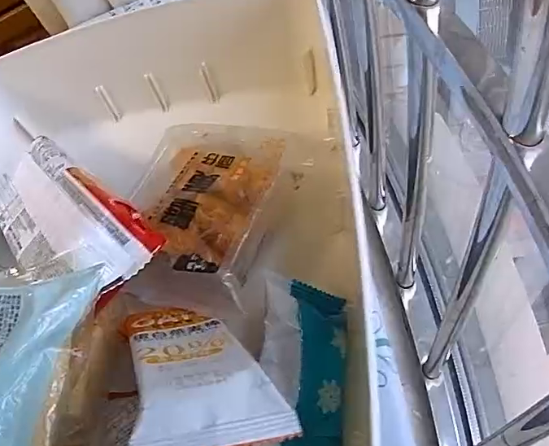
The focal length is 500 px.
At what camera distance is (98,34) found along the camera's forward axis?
299 millimetres

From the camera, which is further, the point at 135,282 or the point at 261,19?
the point at 261,19

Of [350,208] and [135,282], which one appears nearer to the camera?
[350,208]

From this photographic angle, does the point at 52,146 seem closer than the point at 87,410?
No

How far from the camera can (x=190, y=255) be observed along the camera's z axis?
0.24 metres

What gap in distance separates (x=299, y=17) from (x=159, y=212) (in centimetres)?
14.8

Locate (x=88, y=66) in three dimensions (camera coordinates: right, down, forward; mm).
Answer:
(-120, -114, 318)

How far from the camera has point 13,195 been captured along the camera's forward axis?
0.27m

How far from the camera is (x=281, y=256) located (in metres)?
0.27

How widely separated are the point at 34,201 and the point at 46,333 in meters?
0.10

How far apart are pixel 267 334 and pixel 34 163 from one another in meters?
0.18

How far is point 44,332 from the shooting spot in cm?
17.6

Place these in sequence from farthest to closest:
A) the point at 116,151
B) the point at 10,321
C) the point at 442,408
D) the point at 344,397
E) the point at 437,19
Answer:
the point at 442,408, the point at 116,151, the point at 437,19, the point at 344,397, the point at 10,321

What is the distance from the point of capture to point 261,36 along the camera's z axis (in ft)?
1.01

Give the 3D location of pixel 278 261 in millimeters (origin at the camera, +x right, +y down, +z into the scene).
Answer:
(2, 21, 272)

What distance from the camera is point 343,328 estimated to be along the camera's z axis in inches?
9.33

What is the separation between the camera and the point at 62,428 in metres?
0.17

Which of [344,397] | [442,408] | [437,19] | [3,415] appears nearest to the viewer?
[3,415]

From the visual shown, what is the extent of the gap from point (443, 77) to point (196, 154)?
14.9 cm

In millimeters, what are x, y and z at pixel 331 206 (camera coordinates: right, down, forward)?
(33, -10, 287)

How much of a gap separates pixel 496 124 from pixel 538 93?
0.04 m

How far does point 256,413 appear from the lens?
15.4 cm

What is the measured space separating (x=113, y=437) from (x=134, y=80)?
0.25 metres
